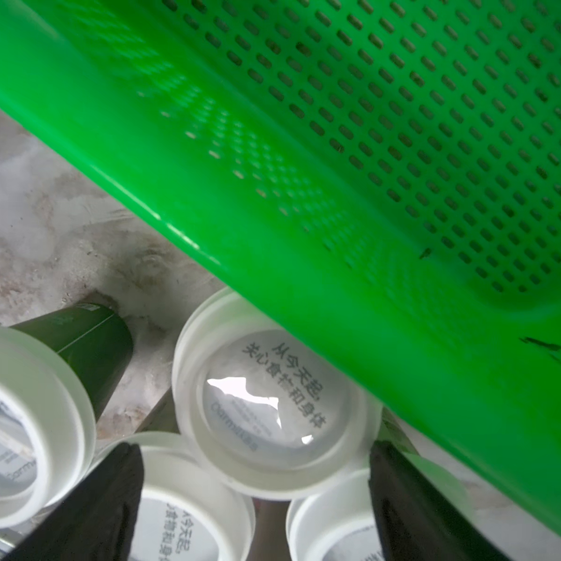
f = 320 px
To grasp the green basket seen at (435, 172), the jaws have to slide right.
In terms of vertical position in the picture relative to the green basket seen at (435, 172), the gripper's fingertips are further down.
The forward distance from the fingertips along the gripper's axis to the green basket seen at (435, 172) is 3in.
